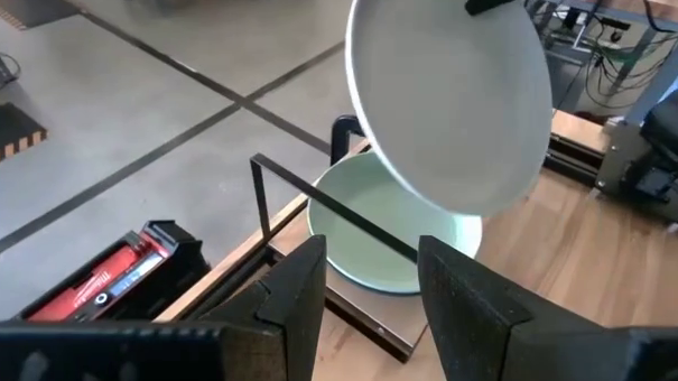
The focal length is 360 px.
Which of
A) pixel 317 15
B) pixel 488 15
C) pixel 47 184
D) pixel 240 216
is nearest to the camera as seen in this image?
pixel 488 15

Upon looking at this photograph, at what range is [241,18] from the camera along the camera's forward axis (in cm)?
310.4

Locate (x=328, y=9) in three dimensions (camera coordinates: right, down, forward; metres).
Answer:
(-0.090, -1.647, 3.282)

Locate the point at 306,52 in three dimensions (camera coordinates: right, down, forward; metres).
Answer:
(-0.243, -1.040, 2.720)

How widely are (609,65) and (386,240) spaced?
2786 millimetres

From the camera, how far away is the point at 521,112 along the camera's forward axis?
0.967 ft

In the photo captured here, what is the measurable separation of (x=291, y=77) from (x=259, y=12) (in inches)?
45.11

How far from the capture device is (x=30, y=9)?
3008 mm

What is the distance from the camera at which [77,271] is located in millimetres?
963

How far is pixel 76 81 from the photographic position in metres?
2.386

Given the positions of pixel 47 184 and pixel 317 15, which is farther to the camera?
pixel 317 15

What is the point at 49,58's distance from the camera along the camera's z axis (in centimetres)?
257.6

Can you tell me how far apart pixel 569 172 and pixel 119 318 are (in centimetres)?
107.1

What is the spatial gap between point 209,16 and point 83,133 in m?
1.655

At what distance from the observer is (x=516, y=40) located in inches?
11.66

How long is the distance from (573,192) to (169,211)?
5.141ft

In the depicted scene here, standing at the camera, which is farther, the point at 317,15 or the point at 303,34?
the point at 317,15

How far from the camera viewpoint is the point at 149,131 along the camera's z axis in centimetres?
204.3

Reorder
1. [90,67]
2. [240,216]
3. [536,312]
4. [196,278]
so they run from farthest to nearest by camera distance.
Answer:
1. [90,67]
2. [240,216]
3. [196,278]
4. [536,312]

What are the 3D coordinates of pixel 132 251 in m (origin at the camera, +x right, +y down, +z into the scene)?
(-0.569, 0.169, 1.005)

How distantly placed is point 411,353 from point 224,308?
1.126 feet

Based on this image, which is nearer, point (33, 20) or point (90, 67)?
point (90, 67)

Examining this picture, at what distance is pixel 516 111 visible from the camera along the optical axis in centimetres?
29.4
